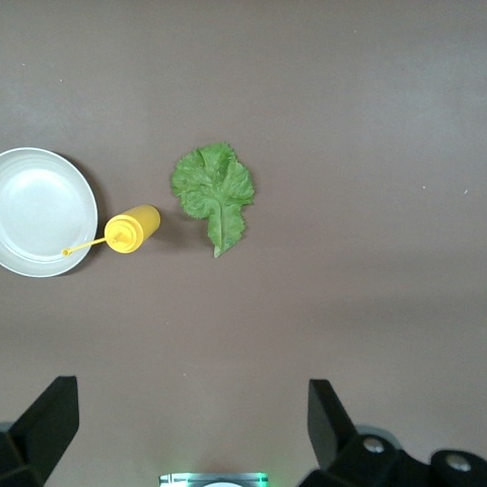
<question>Robot self-check: advance 21 cm in gripper direction; still short of the green lettuce leaf?</question>
<answer>Yep</answer>
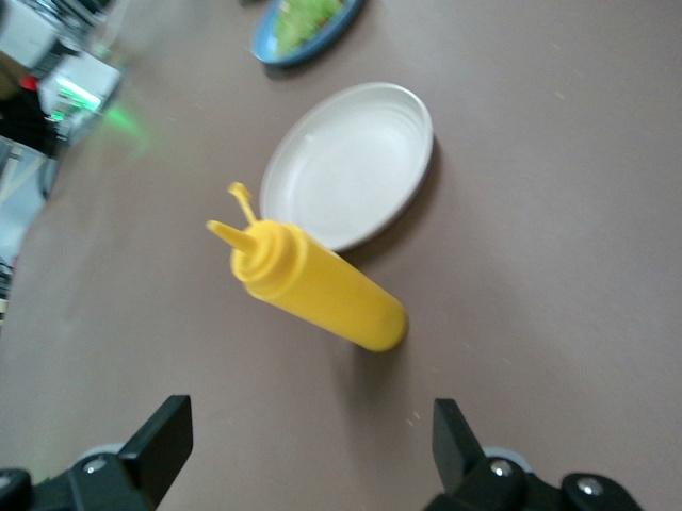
<question>Robot self-check: advance 10 cm in gripper direction; still short of the yellow squeeze bottle?</question>
<answer>Nope</answer>
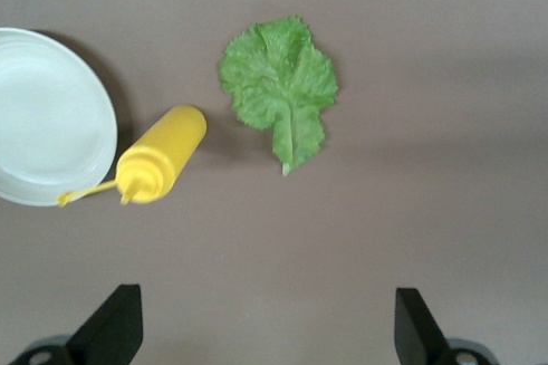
<question>Robot self-check: advance 13 cm in gripper direction; still short of the green lettuce leaf?</question>
<answer>Yep</answer>
